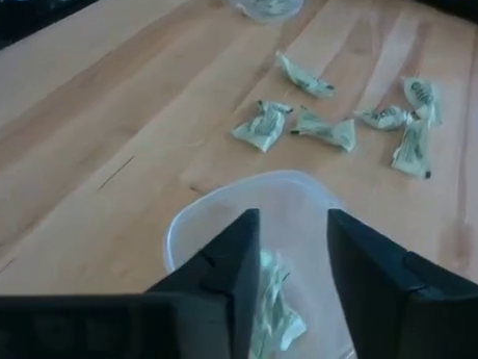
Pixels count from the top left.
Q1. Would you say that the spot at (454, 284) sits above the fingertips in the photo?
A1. no

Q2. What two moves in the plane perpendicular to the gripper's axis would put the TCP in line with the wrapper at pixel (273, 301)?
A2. left 0.01 m, down 0.06 m

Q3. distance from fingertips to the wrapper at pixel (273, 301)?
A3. 0.07 m

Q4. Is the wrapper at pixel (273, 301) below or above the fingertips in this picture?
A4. below

